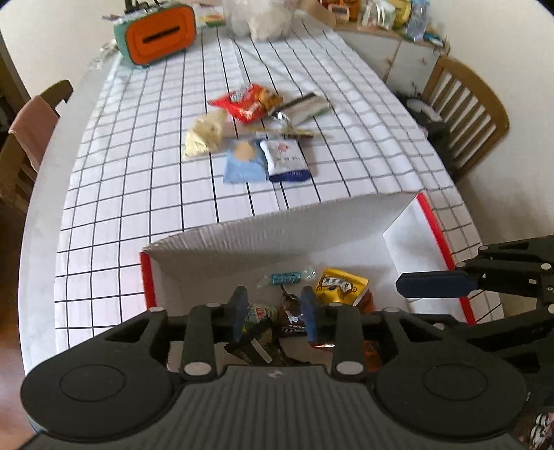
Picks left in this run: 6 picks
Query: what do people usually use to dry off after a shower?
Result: A towel
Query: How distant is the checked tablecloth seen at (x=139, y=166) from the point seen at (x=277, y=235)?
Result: About 10.6 inches.
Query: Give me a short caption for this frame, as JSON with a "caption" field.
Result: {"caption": "Gripper above an open bin of small items on a tabletop"}
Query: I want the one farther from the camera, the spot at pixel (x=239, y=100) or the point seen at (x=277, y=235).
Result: The spot at pixel (x=239, y=100).
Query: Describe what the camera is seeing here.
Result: A black gripper hangs over an open bin holding a few small items, on a table with a grid-patterned cloth and several packets further back.
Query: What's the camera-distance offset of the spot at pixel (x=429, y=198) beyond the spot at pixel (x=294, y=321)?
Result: About 4.8 inches.
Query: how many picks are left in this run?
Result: There are 6 picks left in this run.
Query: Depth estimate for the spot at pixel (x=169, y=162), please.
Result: About 14.6 inches.
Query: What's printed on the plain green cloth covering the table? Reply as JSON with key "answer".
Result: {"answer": "The cloth isn't plain green, it's white with a dark grid pattern."}
